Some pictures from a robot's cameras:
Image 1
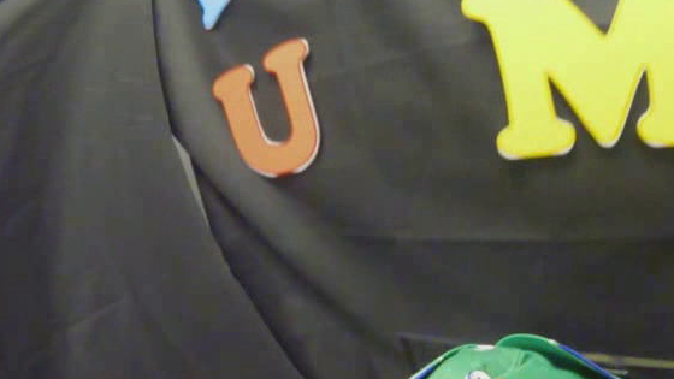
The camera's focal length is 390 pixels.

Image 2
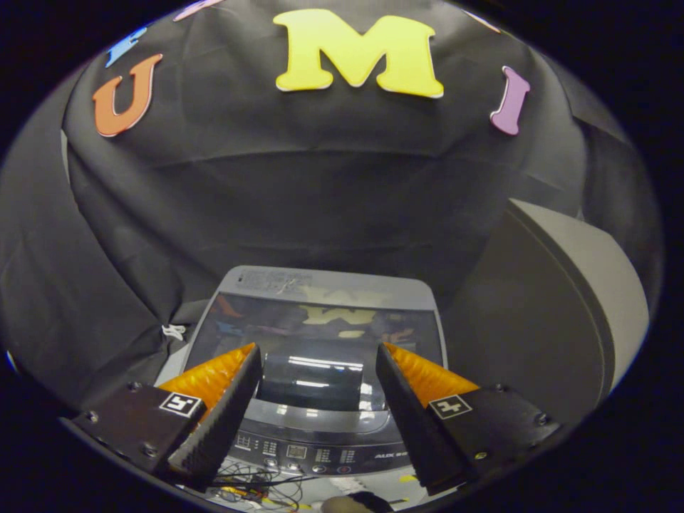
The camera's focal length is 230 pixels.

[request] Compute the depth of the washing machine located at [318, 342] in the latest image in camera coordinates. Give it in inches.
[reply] ~10.5 inches
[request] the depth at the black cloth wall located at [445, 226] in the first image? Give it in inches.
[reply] ~25.7 inches
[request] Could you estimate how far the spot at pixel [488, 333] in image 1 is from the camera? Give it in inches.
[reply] ~28.2 inches
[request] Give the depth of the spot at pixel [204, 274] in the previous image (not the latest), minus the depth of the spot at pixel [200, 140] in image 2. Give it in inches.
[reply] 21.6 inches
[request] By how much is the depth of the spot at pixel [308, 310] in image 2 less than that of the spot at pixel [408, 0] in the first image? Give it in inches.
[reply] 9.2 inches
